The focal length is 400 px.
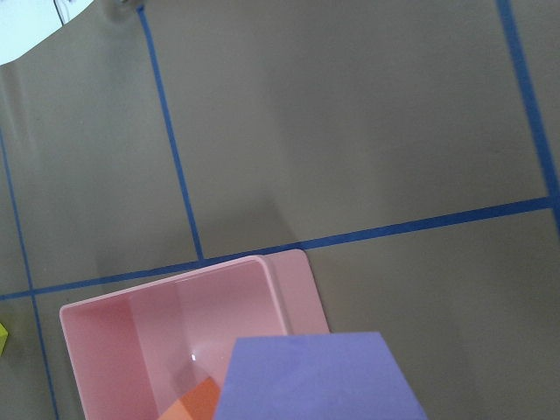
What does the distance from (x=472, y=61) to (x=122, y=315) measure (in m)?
0.542

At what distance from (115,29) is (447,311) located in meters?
0.562

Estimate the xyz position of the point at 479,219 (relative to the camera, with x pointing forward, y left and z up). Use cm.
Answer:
(37.0, -18.3, -1.0)

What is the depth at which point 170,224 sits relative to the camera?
55.2 centimetres

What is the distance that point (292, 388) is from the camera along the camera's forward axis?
11.3cm

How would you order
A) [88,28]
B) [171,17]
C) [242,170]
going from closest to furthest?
1. [242,170]
2. [171,17]
3. [88,28]

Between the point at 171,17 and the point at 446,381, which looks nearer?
the point at 446,381

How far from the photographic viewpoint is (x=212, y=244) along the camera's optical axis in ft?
1.706

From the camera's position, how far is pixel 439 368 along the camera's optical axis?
0.397 m

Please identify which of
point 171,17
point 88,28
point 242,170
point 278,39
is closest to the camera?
point 278,39

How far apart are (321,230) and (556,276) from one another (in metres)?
0.218

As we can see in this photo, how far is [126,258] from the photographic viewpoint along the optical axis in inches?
23.63

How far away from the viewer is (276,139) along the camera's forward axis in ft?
1.524

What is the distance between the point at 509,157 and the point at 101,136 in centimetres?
53.5

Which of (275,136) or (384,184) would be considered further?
(275,136)

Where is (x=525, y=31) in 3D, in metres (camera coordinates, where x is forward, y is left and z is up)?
(0.341, -0.208, 0.150)

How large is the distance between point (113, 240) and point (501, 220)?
0.517 m

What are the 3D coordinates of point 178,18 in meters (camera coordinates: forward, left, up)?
(0.518, 0.131, 0.244)

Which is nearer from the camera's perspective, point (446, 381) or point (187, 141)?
point (446, 381)

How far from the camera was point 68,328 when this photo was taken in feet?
1.714

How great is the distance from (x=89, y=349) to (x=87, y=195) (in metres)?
0.233

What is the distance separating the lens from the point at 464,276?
0.380 metres

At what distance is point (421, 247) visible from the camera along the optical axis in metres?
0.397
